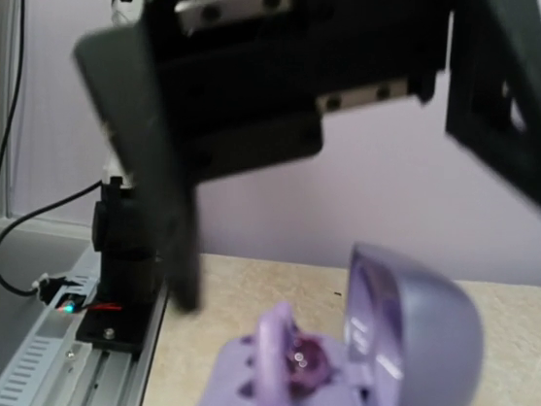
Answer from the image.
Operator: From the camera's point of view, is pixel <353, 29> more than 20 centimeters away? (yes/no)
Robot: No.
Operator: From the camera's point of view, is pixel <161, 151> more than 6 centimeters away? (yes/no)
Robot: Yes.
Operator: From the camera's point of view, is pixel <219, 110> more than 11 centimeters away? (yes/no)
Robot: Yes.
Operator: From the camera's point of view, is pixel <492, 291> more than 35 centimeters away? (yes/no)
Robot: Yes.
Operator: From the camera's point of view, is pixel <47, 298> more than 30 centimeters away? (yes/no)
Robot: Yes.
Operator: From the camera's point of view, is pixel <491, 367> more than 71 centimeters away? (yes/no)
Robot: No.
